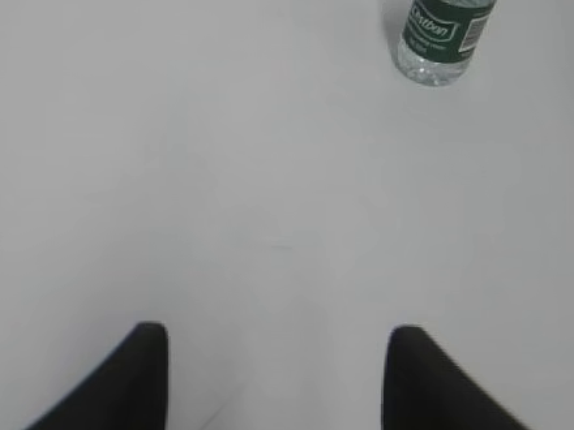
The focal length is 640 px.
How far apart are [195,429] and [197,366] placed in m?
0.032

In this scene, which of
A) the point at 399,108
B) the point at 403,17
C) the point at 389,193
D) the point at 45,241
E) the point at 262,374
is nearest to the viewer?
the point at 262,374

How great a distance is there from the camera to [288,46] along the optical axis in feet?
1.689

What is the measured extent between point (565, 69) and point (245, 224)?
31.3 centimetres

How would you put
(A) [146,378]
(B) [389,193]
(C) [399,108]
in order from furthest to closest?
(C) [399,108] > (B) [389,193] > (A) [146,378]

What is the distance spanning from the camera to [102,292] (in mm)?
362

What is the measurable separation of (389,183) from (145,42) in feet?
0.734

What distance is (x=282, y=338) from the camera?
0.357m

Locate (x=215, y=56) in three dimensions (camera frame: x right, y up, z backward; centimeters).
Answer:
(-5.6, 12.4, -49.7)

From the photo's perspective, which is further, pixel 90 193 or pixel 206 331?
pixel 90 193

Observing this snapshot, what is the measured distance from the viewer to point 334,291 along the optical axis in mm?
379

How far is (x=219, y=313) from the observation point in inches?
14.27

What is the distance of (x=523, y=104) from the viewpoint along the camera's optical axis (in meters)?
0.499

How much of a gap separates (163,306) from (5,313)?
84 mm

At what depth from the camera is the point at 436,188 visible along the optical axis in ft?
1.432

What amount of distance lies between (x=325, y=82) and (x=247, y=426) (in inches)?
10.62

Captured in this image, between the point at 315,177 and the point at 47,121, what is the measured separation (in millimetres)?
187

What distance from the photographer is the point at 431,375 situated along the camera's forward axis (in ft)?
0.325

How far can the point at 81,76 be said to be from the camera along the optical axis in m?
0.467

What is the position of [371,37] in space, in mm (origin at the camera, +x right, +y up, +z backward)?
(71, 149, -534)

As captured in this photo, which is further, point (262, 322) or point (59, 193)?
point (59, 193)

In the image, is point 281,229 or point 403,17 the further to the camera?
point 403,17

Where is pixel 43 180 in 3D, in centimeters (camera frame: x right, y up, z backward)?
(-15.5, 2.2, -40.5)
